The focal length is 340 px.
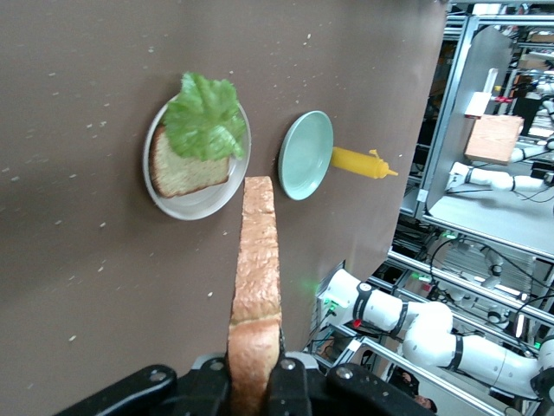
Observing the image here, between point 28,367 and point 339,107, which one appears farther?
point 339,107

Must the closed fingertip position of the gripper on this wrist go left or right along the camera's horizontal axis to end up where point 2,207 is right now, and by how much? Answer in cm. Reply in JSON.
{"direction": "left", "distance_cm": 27.1}

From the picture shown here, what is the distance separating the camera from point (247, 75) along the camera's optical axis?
555mm

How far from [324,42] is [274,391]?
739 mm

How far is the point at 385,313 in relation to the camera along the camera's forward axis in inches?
46.43

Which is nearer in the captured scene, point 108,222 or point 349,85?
point 108,222

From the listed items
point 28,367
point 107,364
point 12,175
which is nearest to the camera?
point 12,175

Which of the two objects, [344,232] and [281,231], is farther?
[344,232]

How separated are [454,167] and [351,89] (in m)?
2.24

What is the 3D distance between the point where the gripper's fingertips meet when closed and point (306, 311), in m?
0.98

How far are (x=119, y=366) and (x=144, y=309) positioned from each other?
9.6cm

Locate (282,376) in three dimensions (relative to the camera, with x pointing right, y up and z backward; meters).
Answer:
(0.001, -0.054, -0.109)

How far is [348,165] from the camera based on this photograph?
2.758 feet

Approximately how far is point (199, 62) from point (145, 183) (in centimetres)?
18.7

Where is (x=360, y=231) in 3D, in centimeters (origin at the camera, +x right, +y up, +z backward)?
(31.4, -7.9, -130.7)

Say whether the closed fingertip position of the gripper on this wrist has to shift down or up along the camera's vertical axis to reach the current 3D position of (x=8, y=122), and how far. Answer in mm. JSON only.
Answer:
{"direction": "up", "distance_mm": 147}

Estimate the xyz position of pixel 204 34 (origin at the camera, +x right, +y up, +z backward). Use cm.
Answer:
(-10.5, 24.7, -46.4)

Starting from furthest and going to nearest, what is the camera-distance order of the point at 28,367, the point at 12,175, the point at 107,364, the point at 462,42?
the point at 462,42 → the point at 107,364 → the point at 28,367 → the point at 12,175

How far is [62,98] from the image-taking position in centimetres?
35.0

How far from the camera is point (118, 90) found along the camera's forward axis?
392mm

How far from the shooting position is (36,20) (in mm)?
314

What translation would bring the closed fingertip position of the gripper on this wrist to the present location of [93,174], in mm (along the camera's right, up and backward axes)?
(-213, 107, -236)

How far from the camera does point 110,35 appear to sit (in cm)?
36.7

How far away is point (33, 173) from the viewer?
34.9cm

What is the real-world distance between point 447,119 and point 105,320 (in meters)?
2.19

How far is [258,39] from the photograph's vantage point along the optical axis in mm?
550

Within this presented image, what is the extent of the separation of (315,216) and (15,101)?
2.353ft
